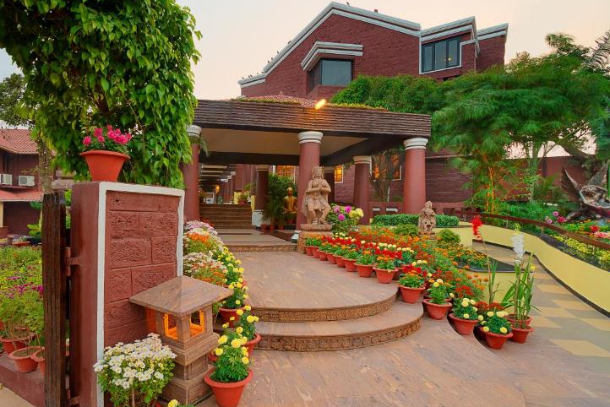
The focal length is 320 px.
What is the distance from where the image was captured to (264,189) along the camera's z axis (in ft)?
45.9

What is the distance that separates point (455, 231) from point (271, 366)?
991 centimetres

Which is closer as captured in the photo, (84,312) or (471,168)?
(84,312)

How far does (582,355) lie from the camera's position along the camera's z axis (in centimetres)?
509

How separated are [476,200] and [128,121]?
668 inches

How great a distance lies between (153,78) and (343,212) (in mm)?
6540

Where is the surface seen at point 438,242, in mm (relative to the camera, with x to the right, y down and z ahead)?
(3604, 1162, 9469)

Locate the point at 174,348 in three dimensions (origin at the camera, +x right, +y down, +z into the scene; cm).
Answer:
(-102, 113, 224)

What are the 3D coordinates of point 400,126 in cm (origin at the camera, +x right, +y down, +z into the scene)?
(268, -223, 1018)

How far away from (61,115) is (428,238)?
8.15 metres

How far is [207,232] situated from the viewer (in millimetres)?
5590

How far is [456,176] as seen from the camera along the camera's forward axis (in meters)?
20.8

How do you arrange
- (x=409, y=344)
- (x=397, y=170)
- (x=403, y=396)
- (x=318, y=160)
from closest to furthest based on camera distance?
(x=403, y=396)
(x=409, y=344)
(x=318, y=160)
(x=397, y=170)

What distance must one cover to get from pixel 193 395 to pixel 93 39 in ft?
9.78

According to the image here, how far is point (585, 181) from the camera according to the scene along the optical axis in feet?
66.9

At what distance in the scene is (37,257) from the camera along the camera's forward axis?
5251 mm

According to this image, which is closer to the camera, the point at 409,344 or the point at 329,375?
the point at 329,375

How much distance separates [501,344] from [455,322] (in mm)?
635

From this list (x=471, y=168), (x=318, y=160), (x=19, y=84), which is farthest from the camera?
(x=471, y=168)

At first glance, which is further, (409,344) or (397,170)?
(397,170)

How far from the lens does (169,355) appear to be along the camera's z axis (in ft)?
6.86

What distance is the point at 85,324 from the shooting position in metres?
2.06

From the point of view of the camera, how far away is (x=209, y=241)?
16.5 ft
